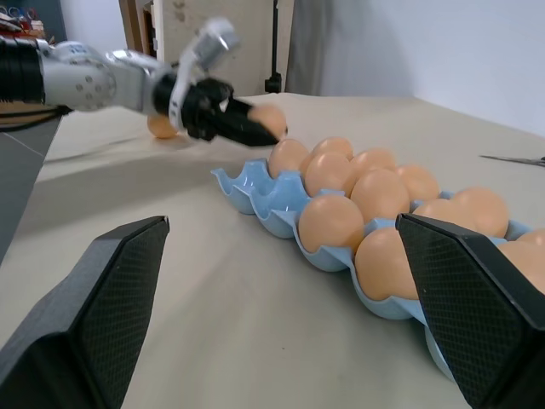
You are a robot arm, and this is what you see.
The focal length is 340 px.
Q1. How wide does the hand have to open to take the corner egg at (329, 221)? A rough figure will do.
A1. 4 centimetres

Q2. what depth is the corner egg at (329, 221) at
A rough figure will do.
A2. 20 centimetres

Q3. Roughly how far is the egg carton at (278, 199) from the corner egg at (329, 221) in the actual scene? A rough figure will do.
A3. 7 centimetres

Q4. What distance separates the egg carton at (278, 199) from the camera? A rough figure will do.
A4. 26 centimetres

